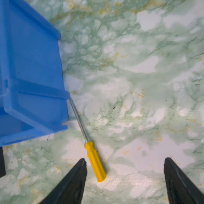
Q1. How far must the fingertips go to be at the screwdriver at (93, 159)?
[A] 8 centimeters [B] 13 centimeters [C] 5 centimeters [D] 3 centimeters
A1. [B] 13 centimeters

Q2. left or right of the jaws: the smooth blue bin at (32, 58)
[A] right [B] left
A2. [B] left

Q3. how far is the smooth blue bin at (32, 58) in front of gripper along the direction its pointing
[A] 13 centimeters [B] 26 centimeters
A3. [A] 13 centimeters

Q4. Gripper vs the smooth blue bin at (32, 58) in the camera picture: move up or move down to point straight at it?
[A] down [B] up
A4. [B] up

